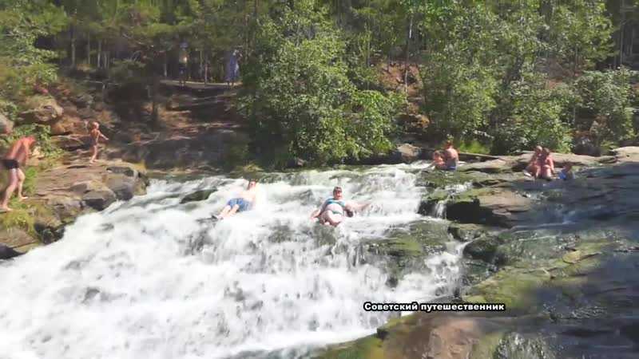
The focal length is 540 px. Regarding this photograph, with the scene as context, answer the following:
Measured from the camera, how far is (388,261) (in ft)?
27.6

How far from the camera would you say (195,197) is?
12.9 metres

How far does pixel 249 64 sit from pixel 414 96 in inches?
371

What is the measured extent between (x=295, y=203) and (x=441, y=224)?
141 inches

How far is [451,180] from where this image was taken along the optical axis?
42.3ft

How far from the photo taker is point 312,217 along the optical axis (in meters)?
10.4

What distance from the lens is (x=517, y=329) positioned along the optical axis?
557 centimetres

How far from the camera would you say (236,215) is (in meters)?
10.9

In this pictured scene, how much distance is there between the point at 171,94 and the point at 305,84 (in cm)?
952

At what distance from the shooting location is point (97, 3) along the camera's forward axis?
70.4ft

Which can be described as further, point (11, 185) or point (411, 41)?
point (411, 41)

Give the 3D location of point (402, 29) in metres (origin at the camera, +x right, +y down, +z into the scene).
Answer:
(4.06, -7.33, 26.09)

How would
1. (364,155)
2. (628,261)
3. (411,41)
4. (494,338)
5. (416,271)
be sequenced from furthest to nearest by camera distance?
(411,41) → (364,155) → (416,271) → (628,261) → (494,338)

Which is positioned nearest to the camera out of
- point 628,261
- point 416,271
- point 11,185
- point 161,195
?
point 628,261

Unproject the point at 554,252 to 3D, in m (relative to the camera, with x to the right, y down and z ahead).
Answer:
(3.43, 1.06, 7.81)

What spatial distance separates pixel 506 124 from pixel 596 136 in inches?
161

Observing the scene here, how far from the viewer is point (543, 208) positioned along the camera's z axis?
9.86 metres

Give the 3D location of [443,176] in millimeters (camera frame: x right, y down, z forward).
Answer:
(3122, -70, 13477)

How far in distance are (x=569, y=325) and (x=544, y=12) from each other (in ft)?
75.5

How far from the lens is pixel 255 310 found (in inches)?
299

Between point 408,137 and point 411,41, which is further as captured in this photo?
point 411,41

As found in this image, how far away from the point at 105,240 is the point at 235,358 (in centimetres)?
463

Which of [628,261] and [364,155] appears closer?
[628,261]
